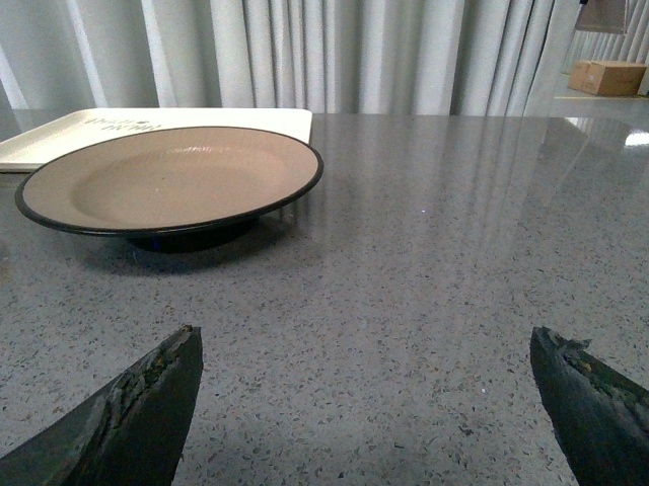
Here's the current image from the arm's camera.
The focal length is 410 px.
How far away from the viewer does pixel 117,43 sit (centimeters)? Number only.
67.8
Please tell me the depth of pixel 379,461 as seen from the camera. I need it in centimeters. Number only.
16.1
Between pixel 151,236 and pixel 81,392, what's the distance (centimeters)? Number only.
8.9
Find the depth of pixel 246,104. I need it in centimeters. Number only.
71.4
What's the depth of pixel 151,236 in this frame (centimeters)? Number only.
23.5
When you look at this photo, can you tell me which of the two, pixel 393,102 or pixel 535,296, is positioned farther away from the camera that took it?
pixel 393,102
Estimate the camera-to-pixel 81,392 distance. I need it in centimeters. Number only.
18.7
